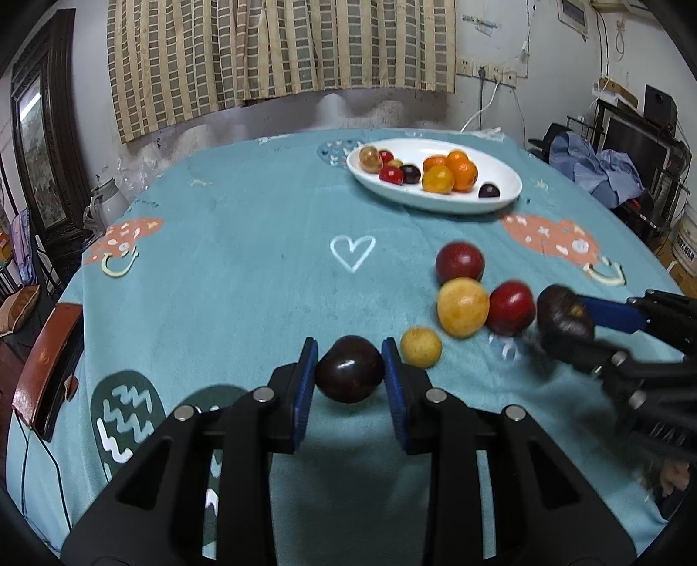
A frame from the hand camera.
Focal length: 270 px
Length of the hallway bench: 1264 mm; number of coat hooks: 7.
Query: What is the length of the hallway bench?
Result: The hallway bench is 1264 mm long.
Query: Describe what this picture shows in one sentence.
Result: A gripper's jaws are around a dark round fruit at a table covered with a patterned cloth, with more fruit on the table and on a plate, and another gripper at the right.
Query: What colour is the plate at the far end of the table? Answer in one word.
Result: White
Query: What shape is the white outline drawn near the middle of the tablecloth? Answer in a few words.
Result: A heart shape
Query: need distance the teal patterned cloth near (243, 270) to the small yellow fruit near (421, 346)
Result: approximately 6.6 in
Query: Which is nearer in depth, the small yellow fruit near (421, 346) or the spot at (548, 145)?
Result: the small yellow fruit near (421, 346)
